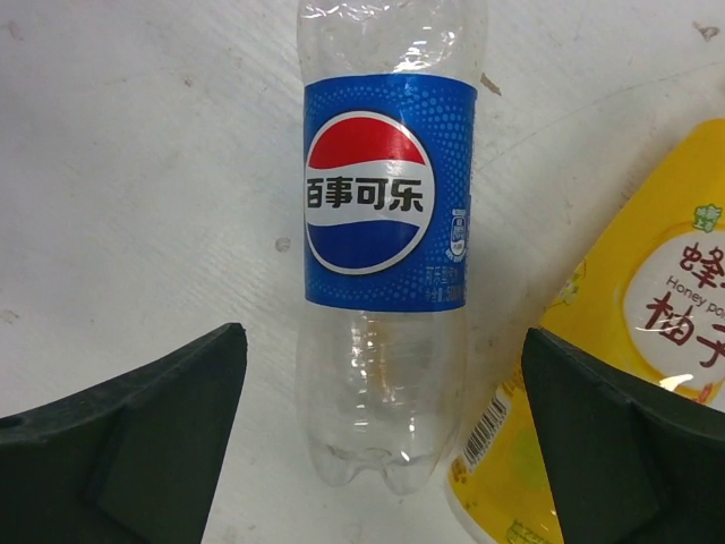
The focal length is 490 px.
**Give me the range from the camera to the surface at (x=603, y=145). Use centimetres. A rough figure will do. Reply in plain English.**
In this image, the depth of the surface at (x=603, y=145) is roughly 20 cm.

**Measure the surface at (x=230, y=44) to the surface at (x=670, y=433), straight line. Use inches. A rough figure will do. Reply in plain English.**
The straight-line distance between the surface at (x=230, y=44) and the surface at (x=670, y=433) is 8 in.

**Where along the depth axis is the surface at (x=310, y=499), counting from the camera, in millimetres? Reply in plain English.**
Seen from the camera, the surface at (x=310, y=499) lies at a depth of 237 mm.

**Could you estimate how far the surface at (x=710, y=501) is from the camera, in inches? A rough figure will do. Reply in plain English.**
The estimated depth of the surface at (x=710, y=501) from the camera is 2 in.

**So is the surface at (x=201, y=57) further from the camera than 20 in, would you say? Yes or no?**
No

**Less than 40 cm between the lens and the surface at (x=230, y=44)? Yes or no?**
Yes

